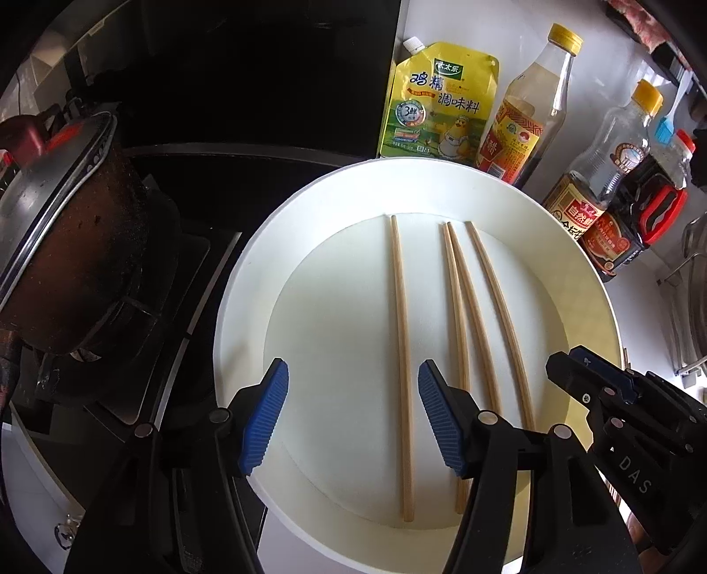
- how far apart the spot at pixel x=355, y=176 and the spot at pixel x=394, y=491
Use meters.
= 0.220
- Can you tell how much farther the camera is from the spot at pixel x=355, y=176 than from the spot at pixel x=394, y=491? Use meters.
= 0.050
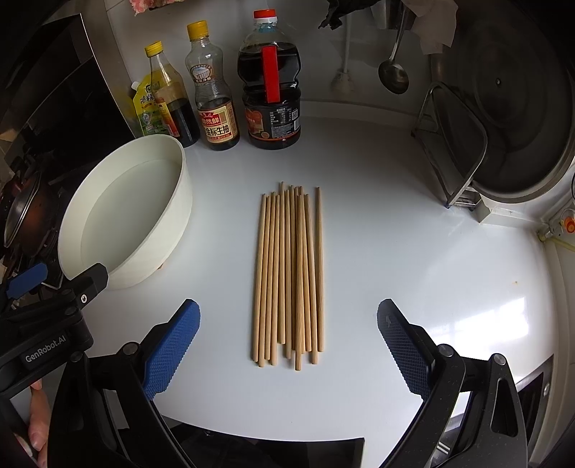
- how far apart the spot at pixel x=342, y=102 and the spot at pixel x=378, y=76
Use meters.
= 0.105
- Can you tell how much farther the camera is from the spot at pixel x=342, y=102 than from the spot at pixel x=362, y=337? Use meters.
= 0.160
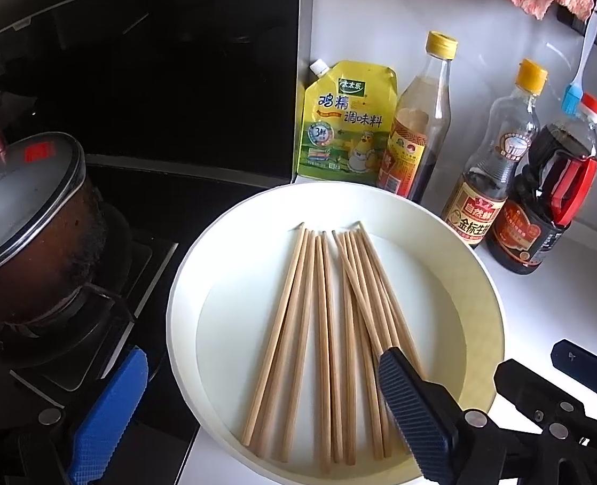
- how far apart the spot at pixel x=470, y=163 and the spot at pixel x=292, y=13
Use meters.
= 0.255
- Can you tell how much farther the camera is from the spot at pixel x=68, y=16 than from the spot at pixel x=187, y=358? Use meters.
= 0.061
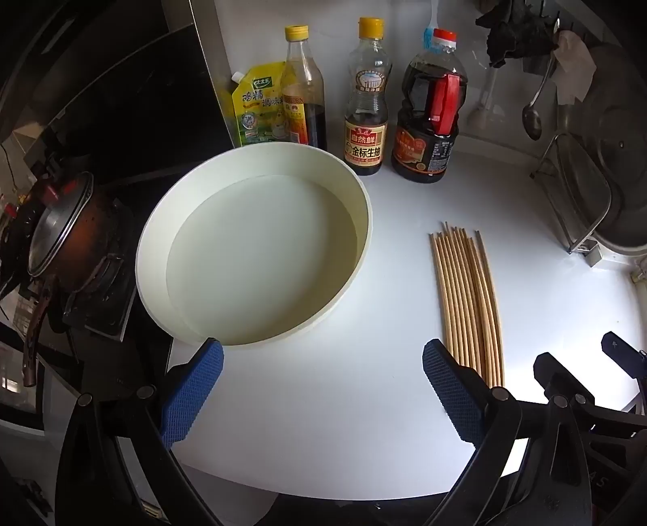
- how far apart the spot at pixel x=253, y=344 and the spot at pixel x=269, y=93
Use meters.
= 0.427
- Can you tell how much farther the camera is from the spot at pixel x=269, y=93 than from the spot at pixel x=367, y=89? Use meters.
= 0.109
